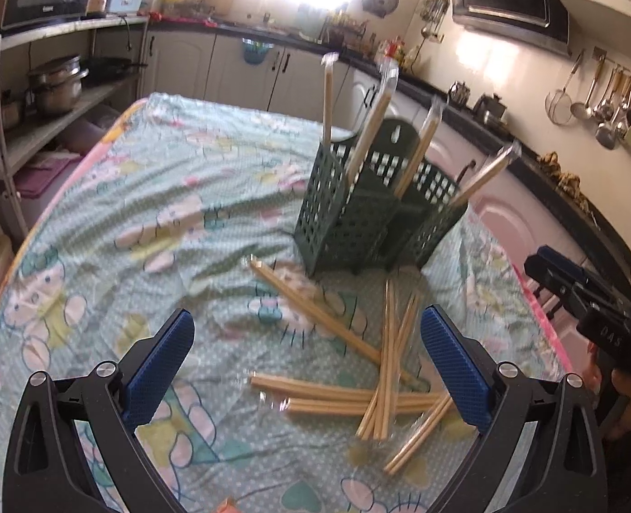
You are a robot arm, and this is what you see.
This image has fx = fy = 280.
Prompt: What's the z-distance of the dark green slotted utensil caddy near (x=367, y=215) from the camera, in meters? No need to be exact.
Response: 0.25

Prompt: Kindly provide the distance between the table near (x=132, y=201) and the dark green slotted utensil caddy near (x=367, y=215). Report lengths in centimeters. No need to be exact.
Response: 26

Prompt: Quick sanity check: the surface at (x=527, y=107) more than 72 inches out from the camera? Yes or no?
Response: No.

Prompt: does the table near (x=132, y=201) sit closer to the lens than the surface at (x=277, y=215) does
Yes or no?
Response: Yes.

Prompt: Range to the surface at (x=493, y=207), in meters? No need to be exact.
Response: 0.61

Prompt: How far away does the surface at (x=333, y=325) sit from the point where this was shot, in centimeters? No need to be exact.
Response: 25

